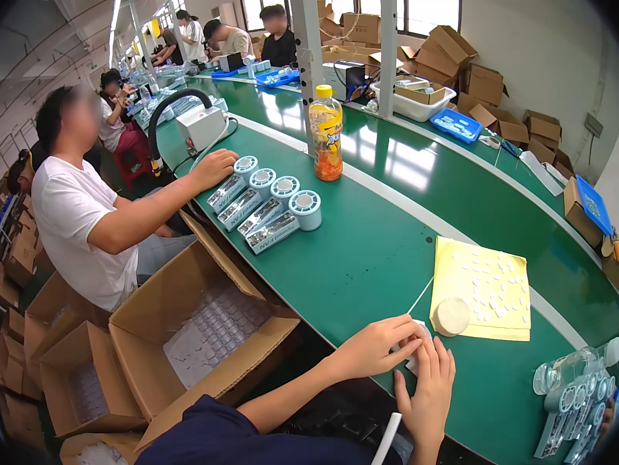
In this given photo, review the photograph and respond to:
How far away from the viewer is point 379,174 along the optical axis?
89.2 centimetres

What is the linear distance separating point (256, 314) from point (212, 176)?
45.5cm

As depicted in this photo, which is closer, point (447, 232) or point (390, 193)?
point (447, 232)

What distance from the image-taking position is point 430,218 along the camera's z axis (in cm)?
45.5

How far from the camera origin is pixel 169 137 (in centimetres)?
100.7

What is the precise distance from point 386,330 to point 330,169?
1.175ft

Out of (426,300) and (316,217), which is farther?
(316,217)

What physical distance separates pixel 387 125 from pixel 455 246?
0.54 meters

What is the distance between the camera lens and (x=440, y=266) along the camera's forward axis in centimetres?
37.7

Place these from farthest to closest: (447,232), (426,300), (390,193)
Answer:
1. (390,193)
2. (447,232)
3. (426,300)

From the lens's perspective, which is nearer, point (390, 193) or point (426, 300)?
point (426, 300)

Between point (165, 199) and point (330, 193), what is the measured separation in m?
0.39

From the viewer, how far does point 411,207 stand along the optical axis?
477 mm

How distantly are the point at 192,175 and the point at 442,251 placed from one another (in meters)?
0.58

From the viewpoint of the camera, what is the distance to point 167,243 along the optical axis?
768mm

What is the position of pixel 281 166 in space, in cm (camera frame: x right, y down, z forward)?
(-7.3, -17.0, 60.0)

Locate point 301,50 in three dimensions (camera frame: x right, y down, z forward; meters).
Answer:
(-0.014, -0.370, 0.382)

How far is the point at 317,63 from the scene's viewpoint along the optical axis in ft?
1.28

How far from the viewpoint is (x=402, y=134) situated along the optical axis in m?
0.76

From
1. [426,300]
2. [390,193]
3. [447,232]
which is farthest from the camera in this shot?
[390,193]

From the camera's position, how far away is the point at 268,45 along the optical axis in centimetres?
157.4

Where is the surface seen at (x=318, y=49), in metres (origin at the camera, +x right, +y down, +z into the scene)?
(0.021, -0.362, 0.371)

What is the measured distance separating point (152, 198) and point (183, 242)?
0.36 m
